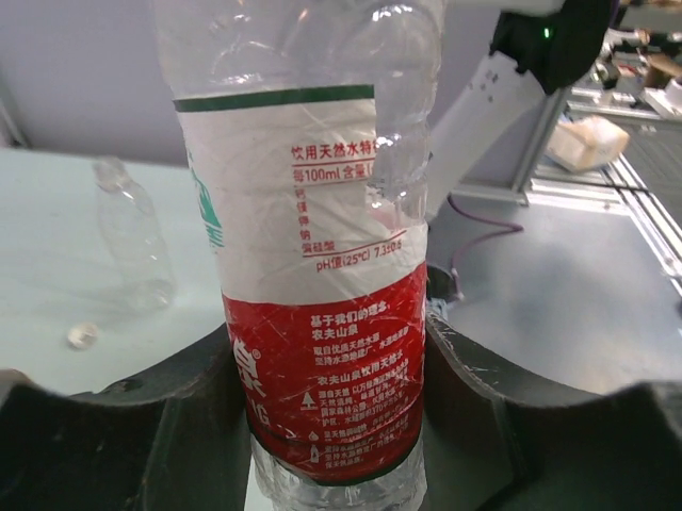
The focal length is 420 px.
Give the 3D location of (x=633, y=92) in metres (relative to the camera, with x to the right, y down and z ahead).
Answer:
(0.827, -0.478, 1.180)

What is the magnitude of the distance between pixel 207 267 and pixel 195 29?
1.892 feet

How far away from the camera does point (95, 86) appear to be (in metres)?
0.781

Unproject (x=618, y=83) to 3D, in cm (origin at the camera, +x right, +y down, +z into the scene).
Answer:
(76.7, -49.1, 115.3)

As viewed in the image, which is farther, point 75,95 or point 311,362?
point 75,95

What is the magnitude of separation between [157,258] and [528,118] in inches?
25.57

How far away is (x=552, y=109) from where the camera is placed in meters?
0.706

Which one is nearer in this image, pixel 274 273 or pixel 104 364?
pixel 274 273

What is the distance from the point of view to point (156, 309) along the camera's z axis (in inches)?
21.75

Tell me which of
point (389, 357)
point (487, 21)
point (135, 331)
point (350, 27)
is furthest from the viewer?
point (487, 21)

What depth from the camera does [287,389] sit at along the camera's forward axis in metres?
0.089

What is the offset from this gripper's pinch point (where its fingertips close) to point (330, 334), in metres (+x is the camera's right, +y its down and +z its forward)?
(-0.001, -0.002, -0.066)

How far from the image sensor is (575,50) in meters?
0.400

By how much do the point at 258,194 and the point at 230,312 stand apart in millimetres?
30

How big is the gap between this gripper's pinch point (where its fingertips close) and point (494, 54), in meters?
0.398

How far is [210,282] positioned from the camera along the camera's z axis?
59.3 centimetres

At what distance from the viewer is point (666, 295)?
646 millimetres

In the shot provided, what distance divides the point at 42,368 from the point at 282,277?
1.764ft

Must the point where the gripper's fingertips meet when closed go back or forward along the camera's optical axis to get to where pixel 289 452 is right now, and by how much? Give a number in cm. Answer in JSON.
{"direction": "back", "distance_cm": 5.2}

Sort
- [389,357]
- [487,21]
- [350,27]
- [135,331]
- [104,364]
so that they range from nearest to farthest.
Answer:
[350,27] → [389,357] → [104,364] → [135,331] → [487,21]

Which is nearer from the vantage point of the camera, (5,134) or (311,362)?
(311,362)

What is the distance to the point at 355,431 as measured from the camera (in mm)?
93

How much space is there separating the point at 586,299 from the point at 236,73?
0.682 m

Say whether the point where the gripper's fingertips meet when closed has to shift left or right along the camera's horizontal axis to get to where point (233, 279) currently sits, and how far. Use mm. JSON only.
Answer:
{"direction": "left", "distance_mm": 20}

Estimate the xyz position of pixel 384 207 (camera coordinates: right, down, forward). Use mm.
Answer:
(7, -10, 78)

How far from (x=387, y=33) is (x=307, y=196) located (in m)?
0.030

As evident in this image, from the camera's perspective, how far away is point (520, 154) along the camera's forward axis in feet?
2.563
